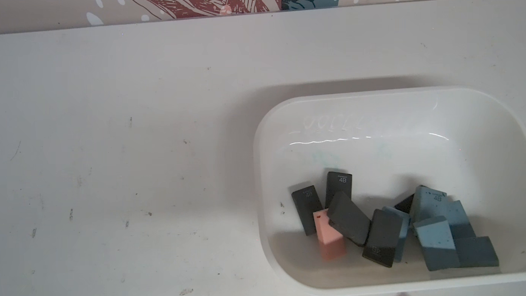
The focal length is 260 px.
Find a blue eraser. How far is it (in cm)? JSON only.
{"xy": [433, 234], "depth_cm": 22.0}
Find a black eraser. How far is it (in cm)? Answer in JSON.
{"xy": [305, 197], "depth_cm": 26.5}
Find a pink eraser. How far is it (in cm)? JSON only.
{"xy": [330, 237], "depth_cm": 24.3}
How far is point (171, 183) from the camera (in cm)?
28.6
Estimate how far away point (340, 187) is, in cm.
26.8
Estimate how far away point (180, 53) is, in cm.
34.2
